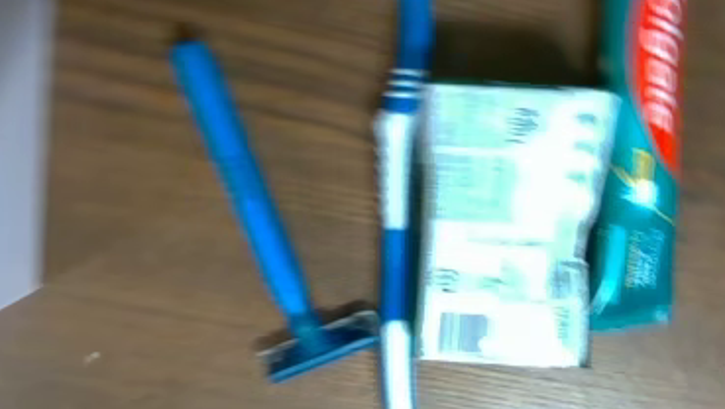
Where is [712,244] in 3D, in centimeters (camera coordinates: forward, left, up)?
(22.3, -12.4, -1.4)

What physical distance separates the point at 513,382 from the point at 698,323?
0.070 metres

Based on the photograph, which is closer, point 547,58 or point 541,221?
point 541,221

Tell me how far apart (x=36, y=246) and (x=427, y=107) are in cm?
14.0

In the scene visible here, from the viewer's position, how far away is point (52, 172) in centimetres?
21.6

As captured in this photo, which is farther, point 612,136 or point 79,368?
point 79,368

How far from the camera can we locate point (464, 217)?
0.189 metres

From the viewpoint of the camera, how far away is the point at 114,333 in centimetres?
22.3

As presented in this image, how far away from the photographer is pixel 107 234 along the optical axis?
0.717ft

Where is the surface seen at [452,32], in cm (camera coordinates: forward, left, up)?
(21.3, -3.0, 5.6)

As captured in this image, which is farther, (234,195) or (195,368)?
(195,368)

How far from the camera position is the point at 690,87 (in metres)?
0.216

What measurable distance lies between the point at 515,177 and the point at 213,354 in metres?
0.122

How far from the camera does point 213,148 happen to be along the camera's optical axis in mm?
204

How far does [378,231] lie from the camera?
22.0cm

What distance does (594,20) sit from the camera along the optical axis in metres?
0.213

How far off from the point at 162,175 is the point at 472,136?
0.342 feet

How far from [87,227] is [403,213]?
10.8 centimetres

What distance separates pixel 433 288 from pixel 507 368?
0.190 feet

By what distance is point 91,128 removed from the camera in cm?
21.4

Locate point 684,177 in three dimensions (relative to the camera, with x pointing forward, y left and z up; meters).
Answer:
(0.220, -0.112, 0.009)
